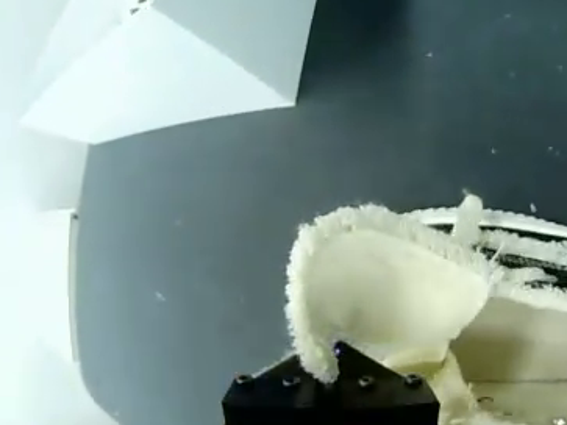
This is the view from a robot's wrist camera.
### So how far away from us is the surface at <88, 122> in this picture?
~34 centimeters

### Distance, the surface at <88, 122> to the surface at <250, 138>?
~23 centimeters

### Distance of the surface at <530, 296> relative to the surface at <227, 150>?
~25 centimeters

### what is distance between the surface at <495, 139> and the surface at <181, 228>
~27 centimeters

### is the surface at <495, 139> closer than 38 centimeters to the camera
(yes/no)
yes

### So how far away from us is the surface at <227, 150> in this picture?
~28 centimeters

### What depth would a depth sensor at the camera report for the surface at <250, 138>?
~27 centimeters

